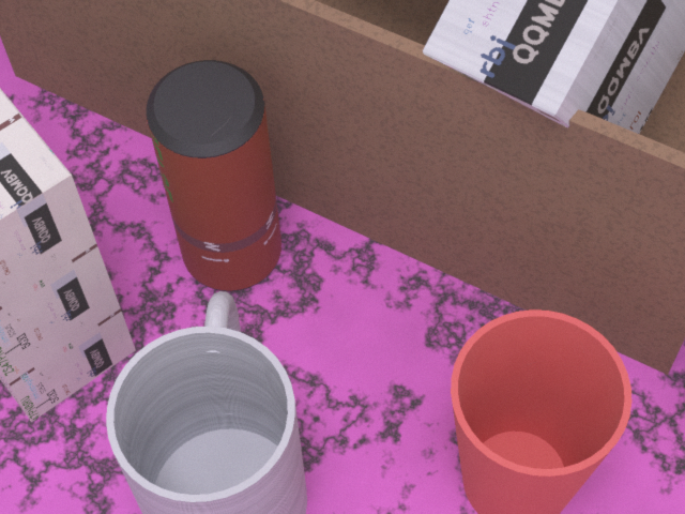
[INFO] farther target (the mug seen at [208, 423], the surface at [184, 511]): the mug seen at [208, 423]
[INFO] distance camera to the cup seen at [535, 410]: 63cm
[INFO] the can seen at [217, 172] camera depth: 59cm
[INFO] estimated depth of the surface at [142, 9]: 64cm
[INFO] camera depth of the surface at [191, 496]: 53cm
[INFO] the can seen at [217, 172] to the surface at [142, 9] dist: 10cm
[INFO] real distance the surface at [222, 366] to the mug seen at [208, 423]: 6cm
